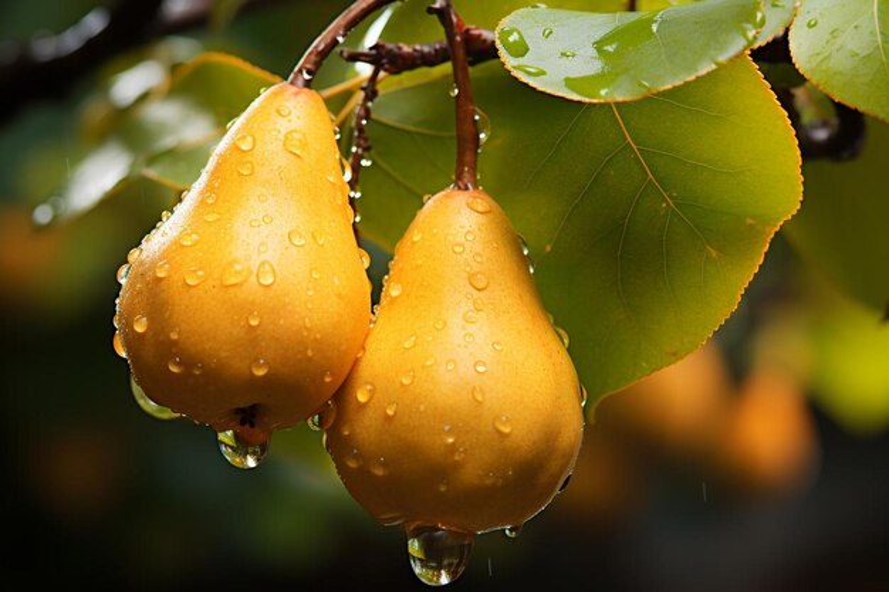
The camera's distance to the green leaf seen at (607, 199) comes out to 56.4 cm.
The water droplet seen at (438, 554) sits 52.0 cm from the camera.
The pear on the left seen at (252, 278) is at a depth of 49.7 cm.
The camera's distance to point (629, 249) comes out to 56.2 cm.
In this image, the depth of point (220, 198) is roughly 51.2 cm.
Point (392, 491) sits 50.2 cm from the camera.
